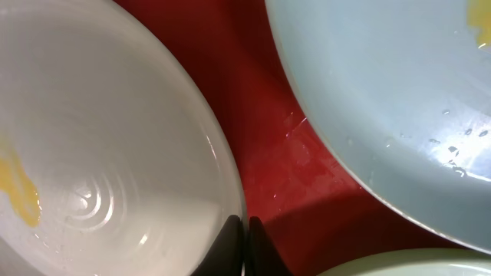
[request] How far does the blue plate near 383,100 sit to either side of the jaws?
A) 4.7 centimeters right
B) 4.7 centimeters left
[reply] A) 4.7 centimeters right
[request] Along the hand's own axes, what displacement gets it to the red tray near 284,146?
A) 1.7 centimeters right, 2.6 centimeters down, 1.8 centimeters forward
B) 1.7 centimeters right, 2.6 centimeters up, 1.8 centimeters forward
[reply] B) 1.7 centimeters right, 2.6 centimeters up, 1.8 centimeters forward
[request] How far does the camera sit from the blue plate near 383,100?
A) 8.2 centimeters
B) 3.8 centimeters
[reply] A) 8.2 centimeters
[request] Report the blue plate near 383,100's offset above or below the gripper's aim line in the gripper's frame.
A) 4.8 centimeters up
B) 4.8 centimeters down
[reply] A) 4.8 centimeters up
